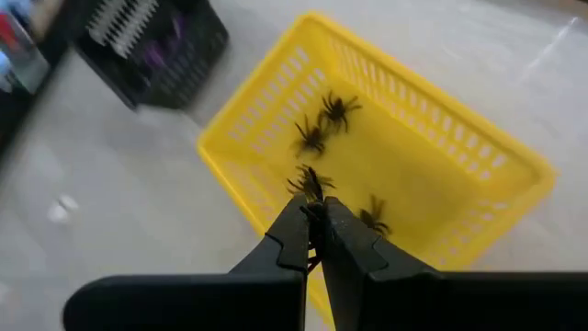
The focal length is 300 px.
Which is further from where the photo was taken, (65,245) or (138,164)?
(65,245)

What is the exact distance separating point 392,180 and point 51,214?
39.0 centimetres

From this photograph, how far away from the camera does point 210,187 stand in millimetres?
259

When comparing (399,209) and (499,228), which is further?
(399,209)

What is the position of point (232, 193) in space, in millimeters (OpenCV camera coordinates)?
(-34, 17, 176)

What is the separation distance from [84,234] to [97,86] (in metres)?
0.179

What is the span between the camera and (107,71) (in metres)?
0.287

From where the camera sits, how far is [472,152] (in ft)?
0.492

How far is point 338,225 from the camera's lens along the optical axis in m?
0.083

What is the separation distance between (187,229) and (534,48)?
0.276m

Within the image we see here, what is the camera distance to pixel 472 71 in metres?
0.186

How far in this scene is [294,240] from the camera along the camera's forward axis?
0.073 metres

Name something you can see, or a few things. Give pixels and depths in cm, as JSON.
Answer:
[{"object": "yellow basket", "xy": [478, 156], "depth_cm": 14.9}, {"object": "black spider", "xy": [309, 183], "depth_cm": 21.3}]

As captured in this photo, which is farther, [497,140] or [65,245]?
[65,245]

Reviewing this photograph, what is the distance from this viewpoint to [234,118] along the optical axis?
0.644 feet

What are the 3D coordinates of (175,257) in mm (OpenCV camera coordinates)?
(-101, 81, 260)

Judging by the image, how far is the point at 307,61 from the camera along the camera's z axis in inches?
7.81

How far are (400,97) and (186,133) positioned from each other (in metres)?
0.197
